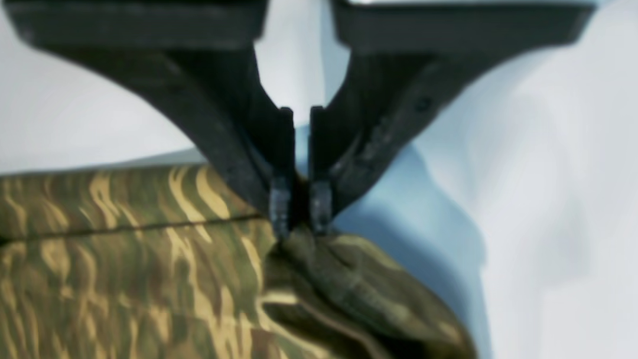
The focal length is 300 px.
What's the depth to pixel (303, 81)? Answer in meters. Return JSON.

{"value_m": 0.146}

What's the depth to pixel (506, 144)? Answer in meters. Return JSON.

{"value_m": 0.121}

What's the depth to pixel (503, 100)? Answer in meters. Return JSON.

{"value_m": 0.119}

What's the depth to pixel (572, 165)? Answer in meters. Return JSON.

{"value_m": 0.115}

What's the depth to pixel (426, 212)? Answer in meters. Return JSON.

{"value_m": 0.135}

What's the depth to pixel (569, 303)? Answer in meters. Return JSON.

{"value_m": 0.122}

